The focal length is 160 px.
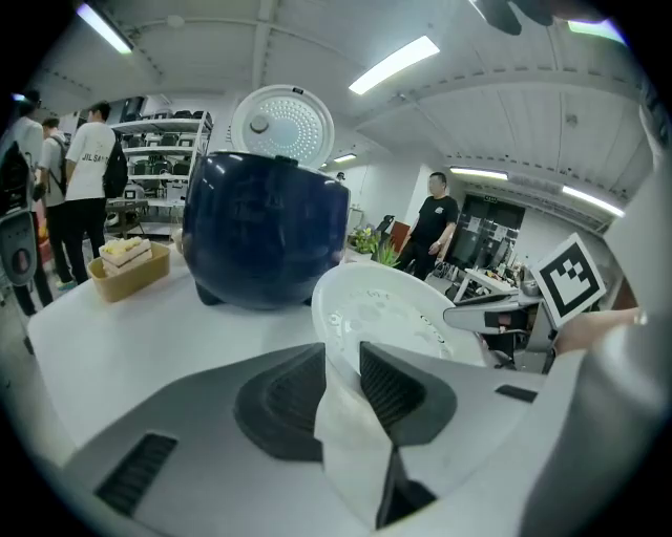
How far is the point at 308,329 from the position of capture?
9.01 inches

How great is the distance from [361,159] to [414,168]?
6.292 feet

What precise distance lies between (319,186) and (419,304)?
19.4 cm

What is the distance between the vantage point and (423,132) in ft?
7.572

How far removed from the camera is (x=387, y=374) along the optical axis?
0.074m

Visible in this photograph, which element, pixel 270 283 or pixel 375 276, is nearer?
pixel 270 283

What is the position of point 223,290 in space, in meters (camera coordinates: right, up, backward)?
(-0.145, -0.029, -0.168)

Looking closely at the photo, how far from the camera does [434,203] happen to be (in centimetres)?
156.4

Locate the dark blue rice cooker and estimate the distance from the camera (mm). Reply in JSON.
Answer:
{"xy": [268, 226], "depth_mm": 150}

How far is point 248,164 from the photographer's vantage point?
124 millimetres

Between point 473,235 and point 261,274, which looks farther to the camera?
point 473,235

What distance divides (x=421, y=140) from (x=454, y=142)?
0.684 m

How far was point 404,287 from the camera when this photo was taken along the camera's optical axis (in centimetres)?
20.7

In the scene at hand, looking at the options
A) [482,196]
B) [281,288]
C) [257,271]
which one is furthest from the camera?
[482,196]

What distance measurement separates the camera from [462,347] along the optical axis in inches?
5.65

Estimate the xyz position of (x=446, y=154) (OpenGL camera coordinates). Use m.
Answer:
(2.399, 2.545, -2.755)

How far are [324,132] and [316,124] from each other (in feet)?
0.110

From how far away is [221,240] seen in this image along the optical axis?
0.464ft
